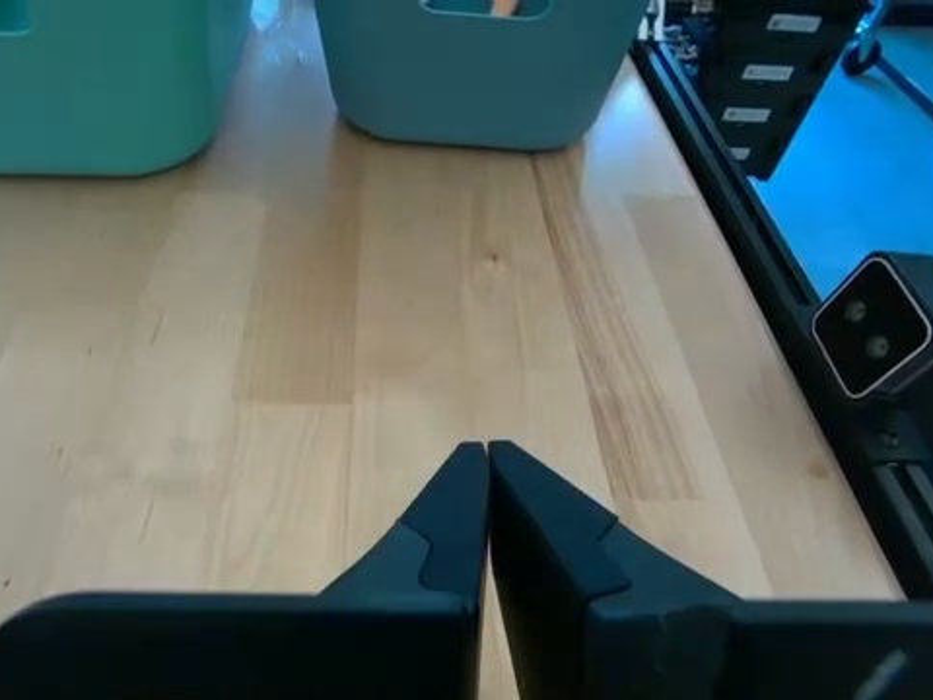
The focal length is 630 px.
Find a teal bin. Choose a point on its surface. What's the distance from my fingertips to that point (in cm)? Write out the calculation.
Where the fingertips would meet: at (482, 467), depth: about 11.0 cm
Teal bin: at (453, 76), depth: about 31.9 cm
Ahead = object depth - fingertip depth = 31.9 - 11.0 = 20.9 cm
Right of the fingertips: about 0.5 cm
Down from the fingertips: about -16.1 cm
Total distance = sqrt(ahead^2 + right^2 + down^2) = sqrt(20.9^2 + 0.5^2 + (-16.1)^2) = 26.4 cm
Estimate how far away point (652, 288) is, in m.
0.301
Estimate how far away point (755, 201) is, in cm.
34.4
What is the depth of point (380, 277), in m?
0.294
